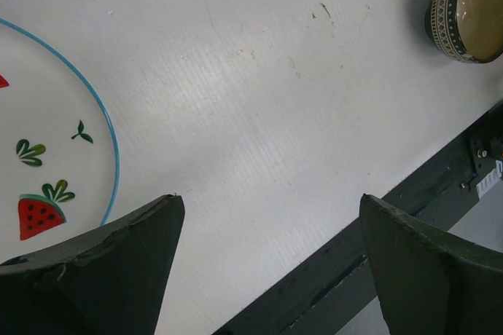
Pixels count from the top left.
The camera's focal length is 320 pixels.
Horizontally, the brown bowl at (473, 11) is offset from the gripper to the right.
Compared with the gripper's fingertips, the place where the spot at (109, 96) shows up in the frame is higher.
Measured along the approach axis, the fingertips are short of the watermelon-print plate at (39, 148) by 0.076 metres.
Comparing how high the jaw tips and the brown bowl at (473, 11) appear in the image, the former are lower.
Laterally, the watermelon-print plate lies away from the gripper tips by 0.173 metres to the left.
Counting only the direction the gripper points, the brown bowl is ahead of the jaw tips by 0.310 metres.
